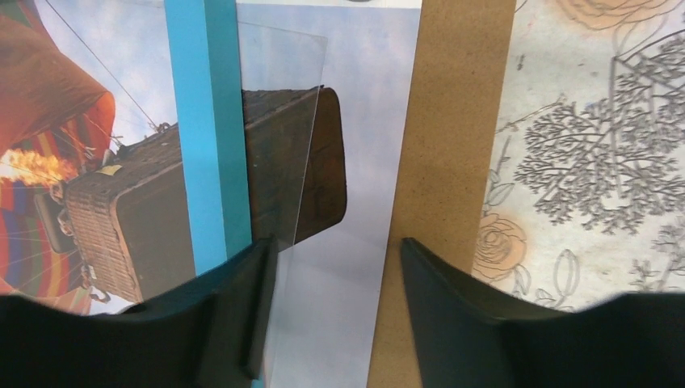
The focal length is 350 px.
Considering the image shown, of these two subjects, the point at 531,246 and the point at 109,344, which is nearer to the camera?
the point at 109,344

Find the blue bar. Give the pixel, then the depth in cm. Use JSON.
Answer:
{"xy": [206, 121], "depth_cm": 14.2}

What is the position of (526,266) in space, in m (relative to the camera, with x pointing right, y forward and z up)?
(0.076, 0.144, -0.029)

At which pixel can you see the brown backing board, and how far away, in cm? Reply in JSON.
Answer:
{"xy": [452, 121], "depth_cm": 13.6}

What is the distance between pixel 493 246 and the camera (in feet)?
0.475

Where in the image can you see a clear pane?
(278, 65)

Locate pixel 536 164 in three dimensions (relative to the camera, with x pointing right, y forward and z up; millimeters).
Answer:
(74, 133, 13)

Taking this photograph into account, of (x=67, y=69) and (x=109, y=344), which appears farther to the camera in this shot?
(x=67, y=69)

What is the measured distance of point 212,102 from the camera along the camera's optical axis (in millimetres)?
139

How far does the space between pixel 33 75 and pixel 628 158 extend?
0.283 metres

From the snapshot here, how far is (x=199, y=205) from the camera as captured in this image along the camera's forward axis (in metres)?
0.151

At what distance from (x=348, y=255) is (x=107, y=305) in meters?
0.158

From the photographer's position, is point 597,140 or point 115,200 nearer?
point 597,140

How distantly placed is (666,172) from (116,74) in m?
0.239

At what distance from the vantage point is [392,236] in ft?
0.510

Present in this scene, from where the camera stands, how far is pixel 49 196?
0.203 meters

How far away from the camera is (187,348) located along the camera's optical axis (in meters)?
0.064

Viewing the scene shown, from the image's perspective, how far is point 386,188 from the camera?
151 millimetres

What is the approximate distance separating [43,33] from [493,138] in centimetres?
22.8

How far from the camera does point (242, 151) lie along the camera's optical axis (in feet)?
0.508
